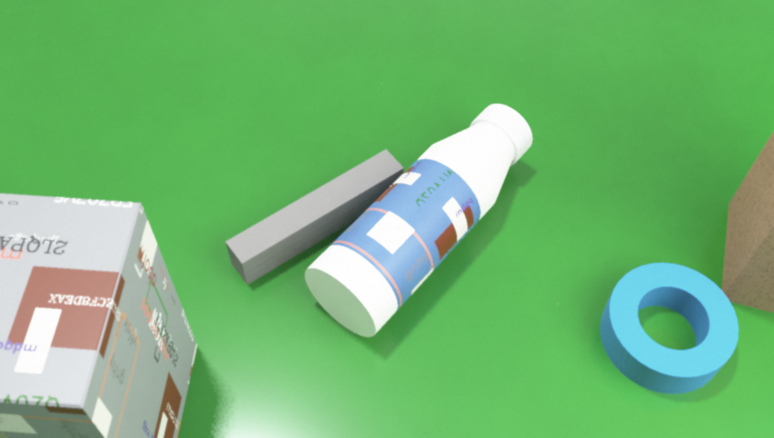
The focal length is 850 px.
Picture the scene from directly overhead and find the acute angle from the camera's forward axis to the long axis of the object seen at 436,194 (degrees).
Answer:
around 38 deg
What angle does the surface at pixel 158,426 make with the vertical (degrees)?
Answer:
around 0 deg
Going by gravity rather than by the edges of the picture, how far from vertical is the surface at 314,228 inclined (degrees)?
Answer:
around 0 deg
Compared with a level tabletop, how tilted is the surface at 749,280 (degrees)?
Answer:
around 90 deg
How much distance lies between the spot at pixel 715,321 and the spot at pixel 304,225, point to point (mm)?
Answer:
around 192 mm
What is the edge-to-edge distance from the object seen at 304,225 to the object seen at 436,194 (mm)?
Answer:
around 4 mm
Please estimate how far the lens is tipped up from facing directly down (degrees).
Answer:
around 34 deg
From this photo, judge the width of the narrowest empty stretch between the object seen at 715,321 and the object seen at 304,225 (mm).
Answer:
around 117 mm
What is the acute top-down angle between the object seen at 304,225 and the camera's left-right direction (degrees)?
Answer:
around 37 deg
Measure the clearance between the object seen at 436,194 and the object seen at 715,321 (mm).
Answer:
around 70 mm
